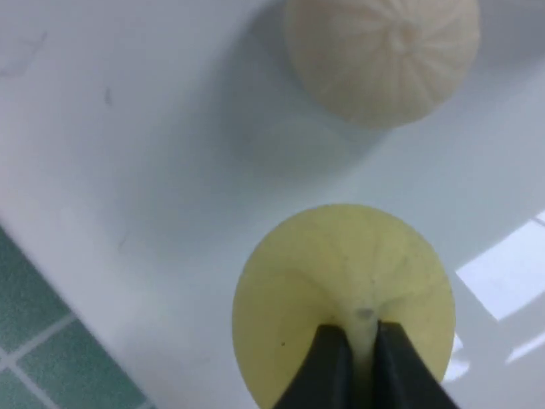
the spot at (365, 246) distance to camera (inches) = 4.8
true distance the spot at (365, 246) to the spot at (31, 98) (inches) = 4.2
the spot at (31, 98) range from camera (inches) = 6.9
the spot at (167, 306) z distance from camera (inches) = 7.7
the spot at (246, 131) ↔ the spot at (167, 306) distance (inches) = 2.4
